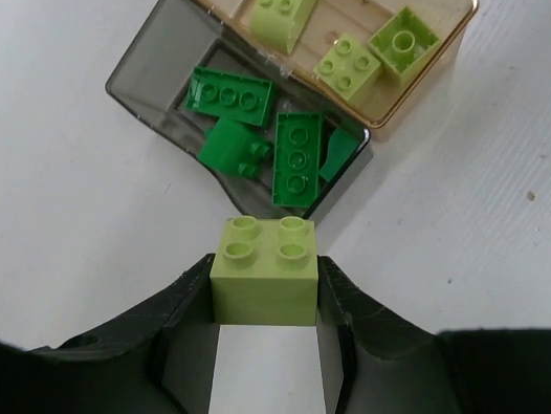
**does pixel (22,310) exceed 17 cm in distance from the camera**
yes

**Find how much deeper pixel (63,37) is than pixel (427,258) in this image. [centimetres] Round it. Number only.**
10

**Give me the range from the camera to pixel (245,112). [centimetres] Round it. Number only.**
29

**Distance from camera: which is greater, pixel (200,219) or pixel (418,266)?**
pixel (200,219)

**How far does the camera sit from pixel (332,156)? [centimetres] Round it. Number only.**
26

